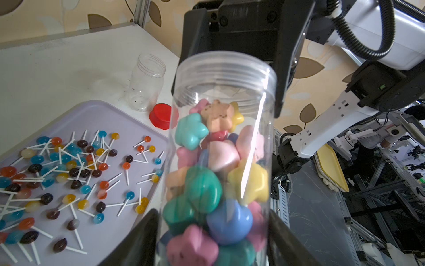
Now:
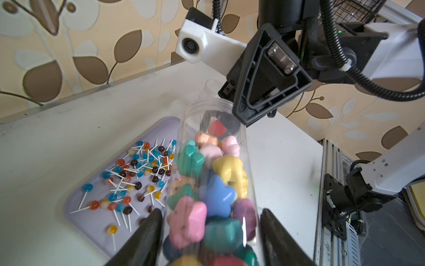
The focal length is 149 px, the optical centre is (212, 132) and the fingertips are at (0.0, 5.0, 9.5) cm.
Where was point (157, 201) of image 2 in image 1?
[82, 211]
